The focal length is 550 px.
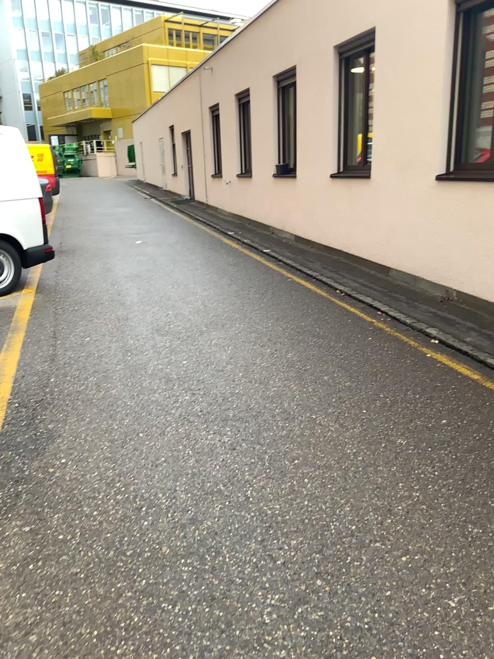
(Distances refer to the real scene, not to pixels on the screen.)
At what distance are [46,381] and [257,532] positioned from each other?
2.16 meters

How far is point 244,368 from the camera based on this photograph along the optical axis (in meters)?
4.13

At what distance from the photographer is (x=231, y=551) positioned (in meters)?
2.20

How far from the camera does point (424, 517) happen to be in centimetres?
240

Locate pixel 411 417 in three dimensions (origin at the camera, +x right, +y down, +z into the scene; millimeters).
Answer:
(1019, 582, 3359)

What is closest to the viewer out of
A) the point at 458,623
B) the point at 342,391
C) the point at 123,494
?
the point at 458,623

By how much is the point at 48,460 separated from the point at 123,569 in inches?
37.5

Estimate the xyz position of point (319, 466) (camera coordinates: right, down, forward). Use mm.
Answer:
(377, 740, 2816)

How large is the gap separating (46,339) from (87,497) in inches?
94.2

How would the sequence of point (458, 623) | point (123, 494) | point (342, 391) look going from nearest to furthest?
point (458, 623) → point (123, 494) → point (342, 391)

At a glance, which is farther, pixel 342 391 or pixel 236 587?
pixel 342 391

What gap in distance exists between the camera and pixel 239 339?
4.72m

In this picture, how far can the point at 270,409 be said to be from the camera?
3475 mm

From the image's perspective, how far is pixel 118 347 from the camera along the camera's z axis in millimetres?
4500

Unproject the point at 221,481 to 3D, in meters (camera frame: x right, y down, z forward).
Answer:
(-0.12, 0.78, 2.69)

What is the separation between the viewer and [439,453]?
9.65 feet

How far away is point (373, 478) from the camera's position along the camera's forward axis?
2699mm

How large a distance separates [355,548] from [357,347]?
248 centimetres

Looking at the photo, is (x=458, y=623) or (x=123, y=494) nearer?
(x=458, y=623)

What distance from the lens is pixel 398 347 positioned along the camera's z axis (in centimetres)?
453

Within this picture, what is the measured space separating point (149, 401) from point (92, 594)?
166cm

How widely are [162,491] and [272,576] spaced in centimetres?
75
